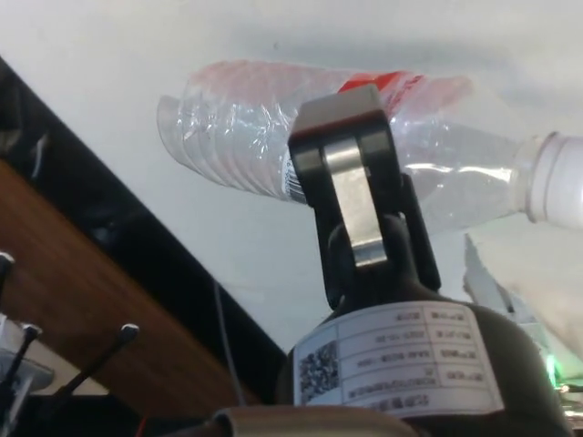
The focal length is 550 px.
Query: Please estimate how far pixel [146, 240] lies from pixel [190, 263]. Report lengths in cm. Number only.
Result: 7.9
Query: I want to know how far pixel [86, 147] is from the camera. Report lengths in cm. Number only.
Result: 66.3
Query: how far away is pixel [146, 240] from the camera in this shot
Report lengths in cm. Number only.
Result: 88.1
Query: Is pixel [112, 388] in excess of 78 cm from the lens? Write 1 for yes and 0 for no.
Result: 1
Query: From where this photo was taken, how far away is pixel [222, 41], in cm? Number only.
Result: 50.8
Query: How far away does pixel [190, 263] sit from the point where this was shot, in cm? Number only.
Result: 89.8
Query: what depth is pixel [13, 156] at
Report lengths in cm. Number only.
Result: 79.6
